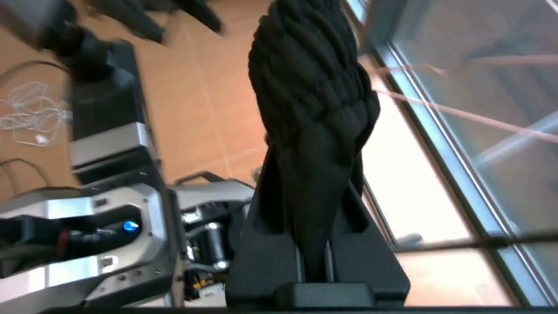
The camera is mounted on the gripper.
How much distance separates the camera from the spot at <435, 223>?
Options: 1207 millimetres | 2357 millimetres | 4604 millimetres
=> 1207 millimetres
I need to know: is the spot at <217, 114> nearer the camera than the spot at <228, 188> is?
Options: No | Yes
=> No
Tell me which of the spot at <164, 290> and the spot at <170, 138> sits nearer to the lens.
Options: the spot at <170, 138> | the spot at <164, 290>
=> the spot at <164, 290>
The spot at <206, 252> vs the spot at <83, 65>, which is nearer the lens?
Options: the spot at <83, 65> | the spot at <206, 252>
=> the spot at <83, 65>
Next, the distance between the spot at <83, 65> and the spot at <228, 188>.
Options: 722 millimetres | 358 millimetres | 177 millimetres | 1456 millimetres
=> 722 millimetres
